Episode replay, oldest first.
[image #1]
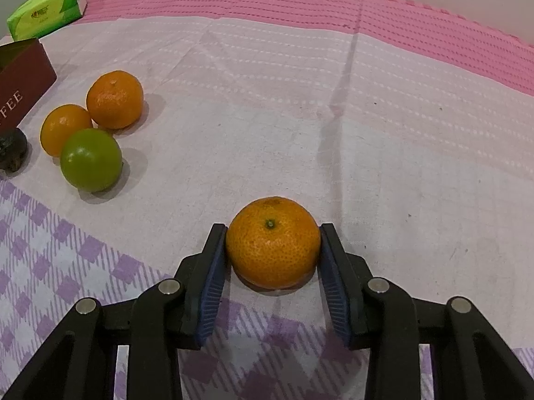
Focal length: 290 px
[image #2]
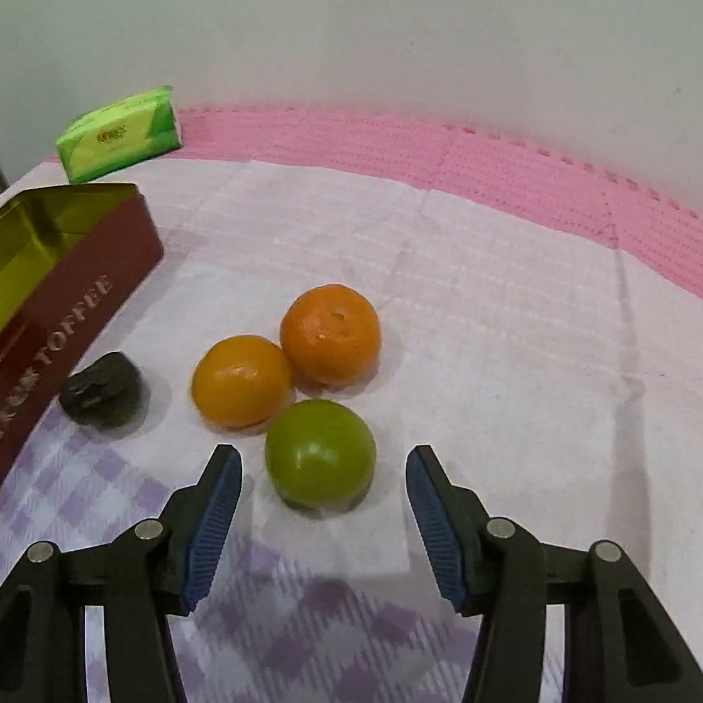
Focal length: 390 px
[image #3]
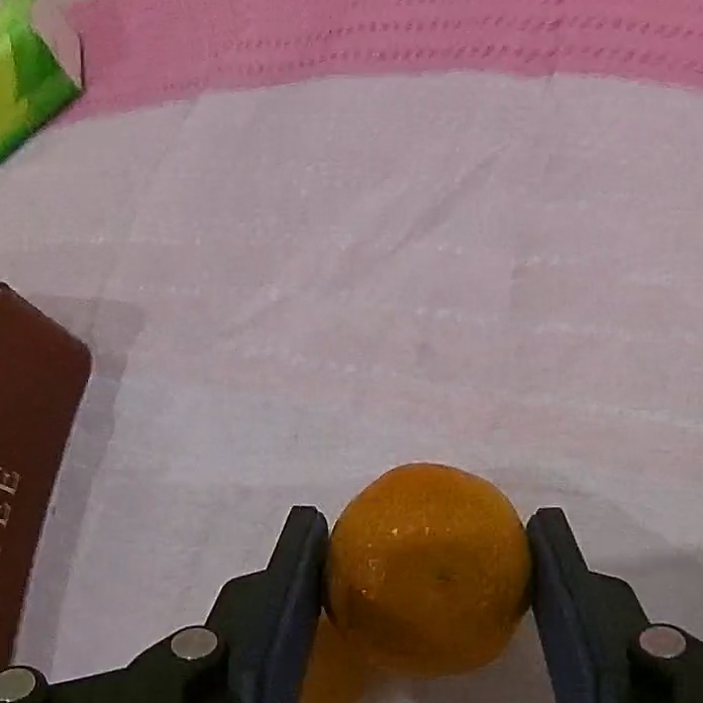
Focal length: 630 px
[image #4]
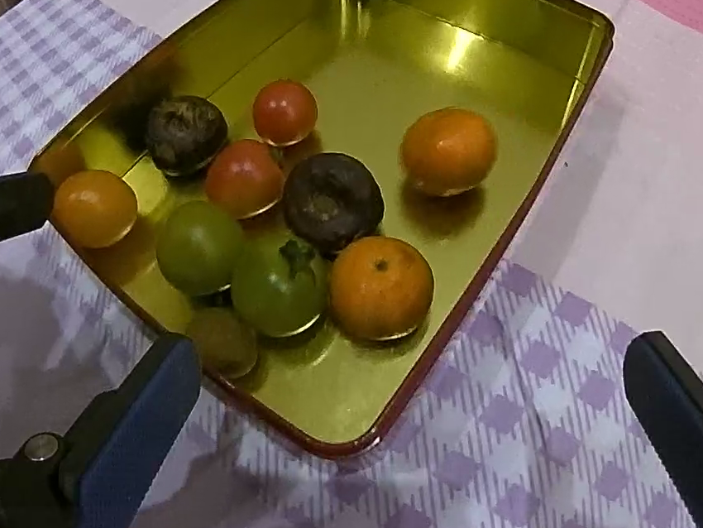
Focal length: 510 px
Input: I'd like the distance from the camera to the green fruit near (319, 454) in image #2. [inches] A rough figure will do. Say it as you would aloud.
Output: Four inches.
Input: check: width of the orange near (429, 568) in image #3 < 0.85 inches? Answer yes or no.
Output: No.
